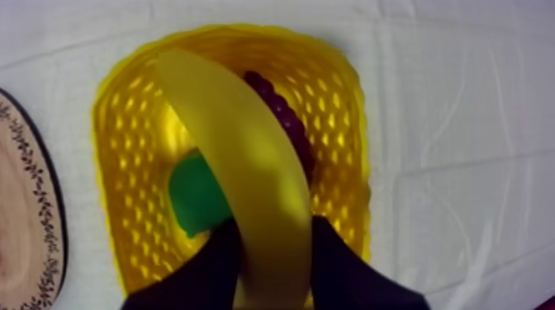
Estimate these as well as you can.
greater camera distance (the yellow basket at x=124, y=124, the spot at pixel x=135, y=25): The spot at pixel x=135, y=25.
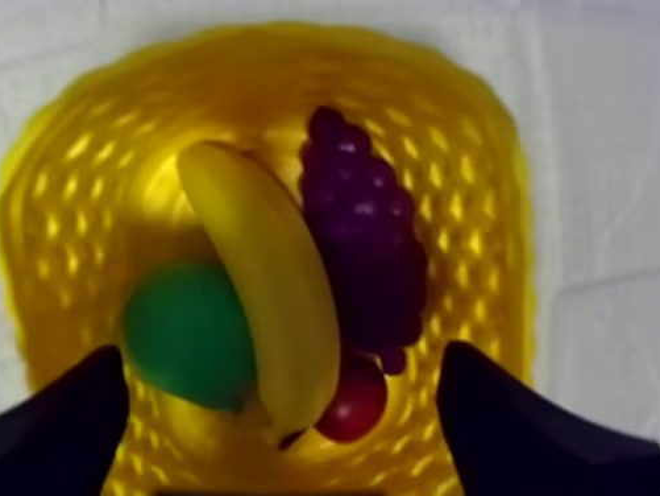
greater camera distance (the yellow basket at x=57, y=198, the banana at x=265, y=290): The banana.
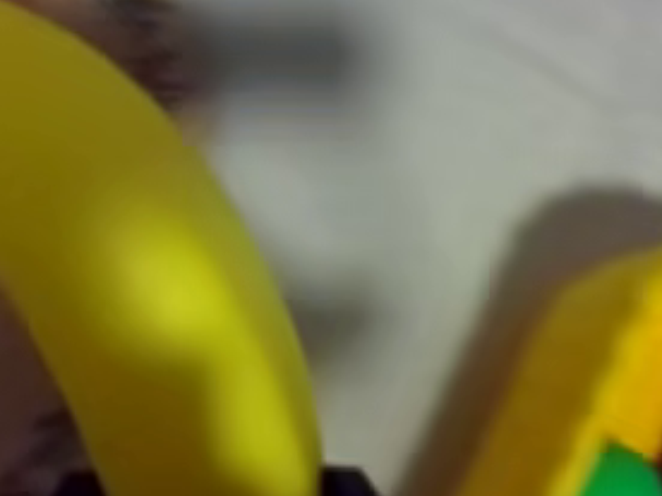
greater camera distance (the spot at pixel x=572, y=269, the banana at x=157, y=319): The spot at pixel x=572, y=269.
